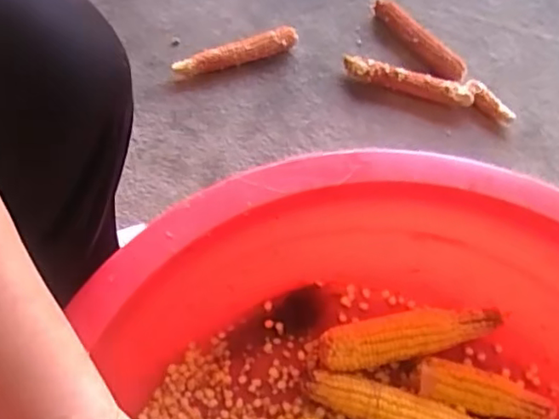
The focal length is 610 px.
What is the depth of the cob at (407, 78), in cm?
83.3
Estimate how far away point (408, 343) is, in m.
0.640
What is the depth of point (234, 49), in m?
0.821
